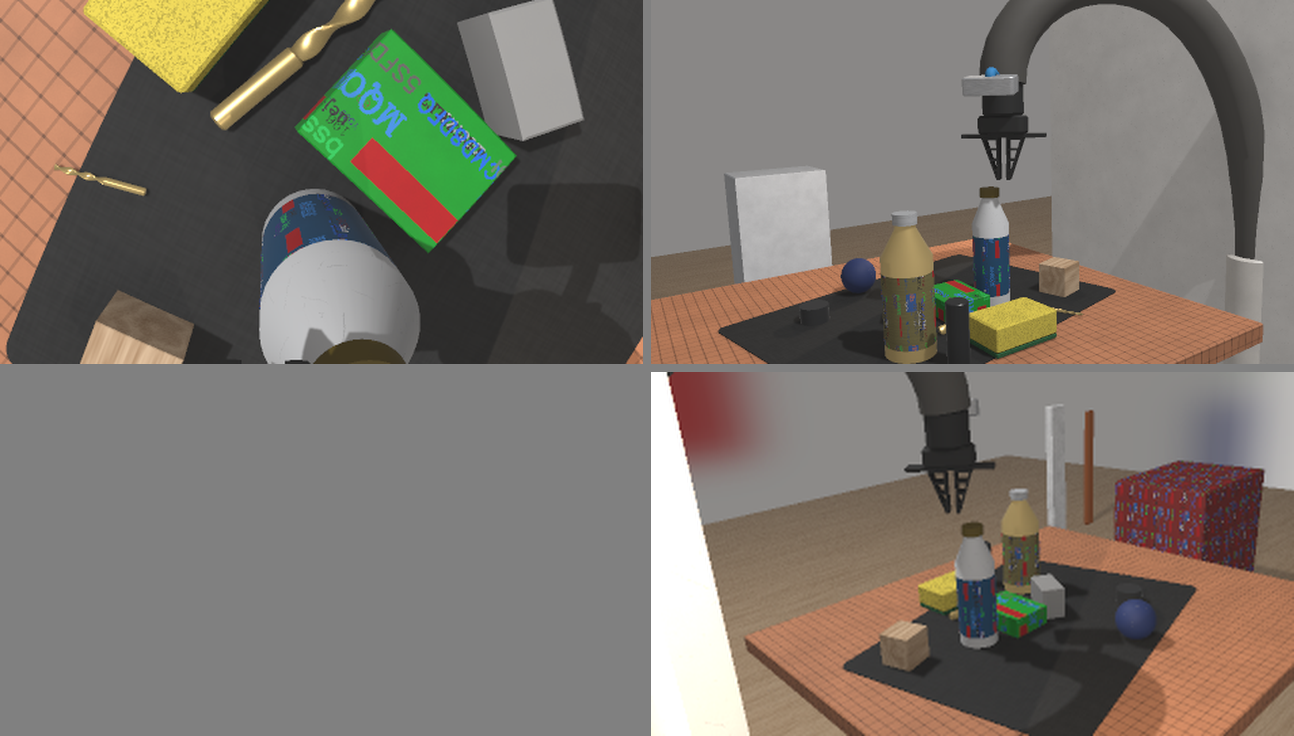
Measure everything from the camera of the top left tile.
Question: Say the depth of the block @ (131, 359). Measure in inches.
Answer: 10.8 inches.

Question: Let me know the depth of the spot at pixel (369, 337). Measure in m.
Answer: 0.165 metres.

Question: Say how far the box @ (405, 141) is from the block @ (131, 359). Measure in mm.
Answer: 171 millimetres.

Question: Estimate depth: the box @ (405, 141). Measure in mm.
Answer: 285 millimetres.

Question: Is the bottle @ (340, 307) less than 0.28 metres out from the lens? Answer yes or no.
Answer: Yes.

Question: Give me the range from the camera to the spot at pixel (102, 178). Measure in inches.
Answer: 11.9 inches.

